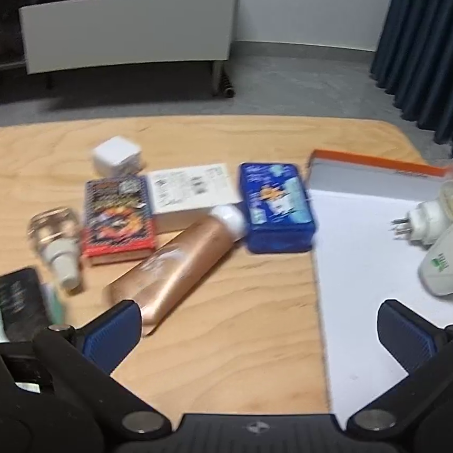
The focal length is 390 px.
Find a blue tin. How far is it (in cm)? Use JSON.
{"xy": [274, 205], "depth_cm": 33.7}
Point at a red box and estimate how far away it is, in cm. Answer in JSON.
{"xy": [118, 218], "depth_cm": 31.8}
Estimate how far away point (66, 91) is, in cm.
122.2
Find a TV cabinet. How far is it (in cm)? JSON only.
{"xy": [126, 25], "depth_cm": 94.6}
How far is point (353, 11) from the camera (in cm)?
154.4
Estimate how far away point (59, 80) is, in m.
1.274
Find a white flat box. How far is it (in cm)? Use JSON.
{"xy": [190, 188], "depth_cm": 34.7}
